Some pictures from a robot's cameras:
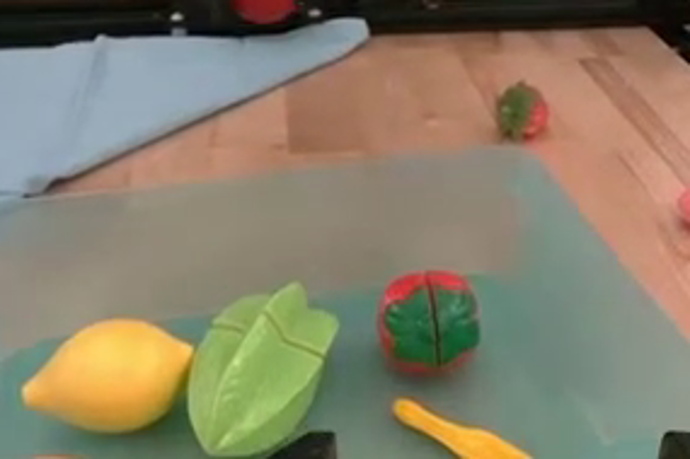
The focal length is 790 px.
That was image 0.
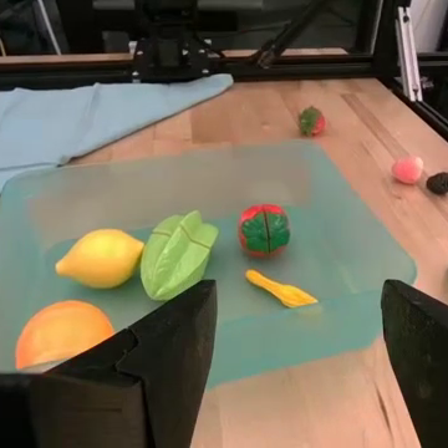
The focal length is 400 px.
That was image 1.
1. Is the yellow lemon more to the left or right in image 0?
left
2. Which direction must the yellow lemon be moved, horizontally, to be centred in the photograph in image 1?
right
